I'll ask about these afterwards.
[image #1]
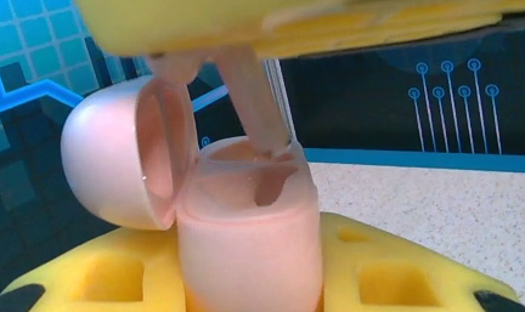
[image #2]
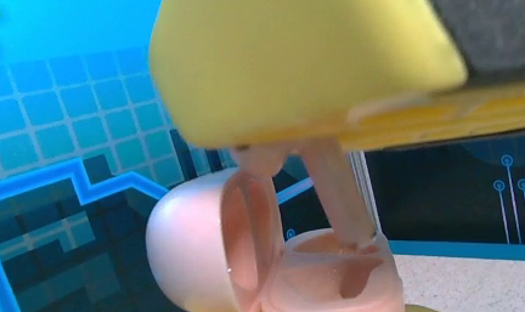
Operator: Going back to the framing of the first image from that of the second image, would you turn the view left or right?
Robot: right
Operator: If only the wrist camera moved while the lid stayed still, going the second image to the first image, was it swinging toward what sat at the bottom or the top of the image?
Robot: the bottom
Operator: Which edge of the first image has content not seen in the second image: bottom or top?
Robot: bottom
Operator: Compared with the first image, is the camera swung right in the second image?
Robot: no
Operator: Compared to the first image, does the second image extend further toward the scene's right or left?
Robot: left
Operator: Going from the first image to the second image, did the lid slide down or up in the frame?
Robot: down
